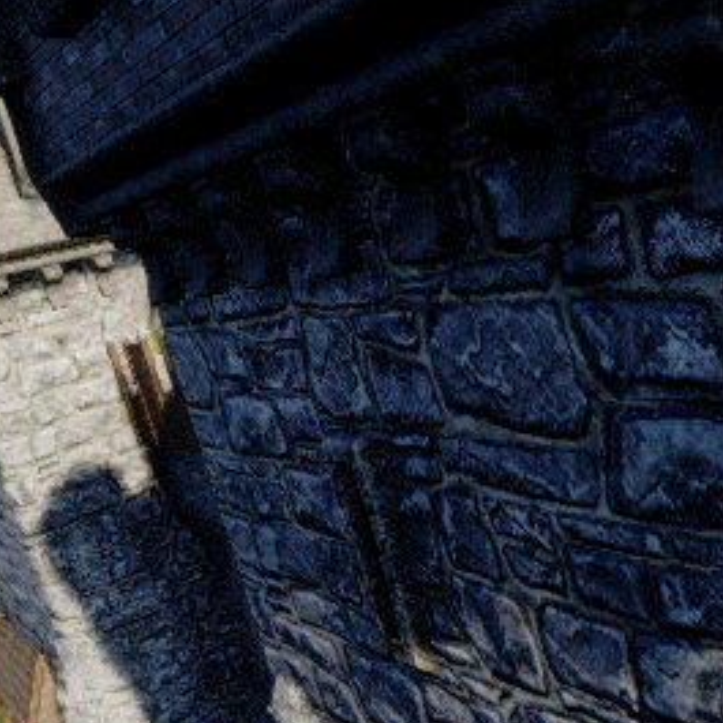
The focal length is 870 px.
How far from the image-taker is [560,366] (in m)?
4.45

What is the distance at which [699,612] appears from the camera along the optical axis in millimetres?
4148

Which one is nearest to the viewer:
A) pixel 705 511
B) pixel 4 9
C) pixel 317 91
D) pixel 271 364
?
pixel 705 511

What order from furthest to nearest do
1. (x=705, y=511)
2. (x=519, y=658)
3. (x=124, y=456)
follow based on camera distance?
(x=124, y=456)
(x=519, y=658)
(x=705, y=511)

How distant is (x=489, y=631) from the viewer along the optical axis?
5757mm

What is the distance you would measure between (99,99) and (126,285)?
41.0ft

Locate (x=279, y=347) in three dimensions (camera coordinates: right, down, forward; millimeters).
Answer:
(-591, -99, 6968)

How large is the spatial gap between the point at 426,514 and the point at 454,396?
1063 millimetres

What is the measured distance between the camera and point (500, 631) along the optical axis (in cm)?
565

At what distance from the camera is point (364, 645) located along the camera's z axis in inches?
291

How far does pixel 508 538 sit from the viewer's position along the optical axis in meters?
5.27

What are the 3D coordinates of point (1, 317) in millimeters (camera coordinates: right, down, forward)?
(-6666, -807, 17755)

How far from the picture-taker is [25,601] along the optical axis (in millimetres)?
20681

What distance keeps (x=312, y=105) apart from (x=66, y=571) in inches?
621

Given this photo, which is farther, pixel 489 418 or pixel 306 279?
pixel 306 279

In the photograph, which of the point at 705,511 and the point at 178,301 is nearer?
the point at 705,511

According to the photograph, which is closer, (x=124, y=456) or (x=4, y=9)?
(x=4, y=9)

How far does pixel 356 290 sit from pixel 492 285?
135 centimetres

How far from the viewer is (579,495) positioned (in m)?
4.62

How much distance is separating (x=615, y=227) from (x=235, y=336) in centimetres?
428

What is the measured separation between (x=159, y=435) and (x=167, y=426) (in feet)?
2.77

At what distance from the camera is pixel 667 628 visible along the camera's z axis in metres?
4.37

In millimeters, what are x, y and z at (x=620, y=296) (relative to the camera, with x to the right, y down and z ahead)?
(1231, -305, 3975)
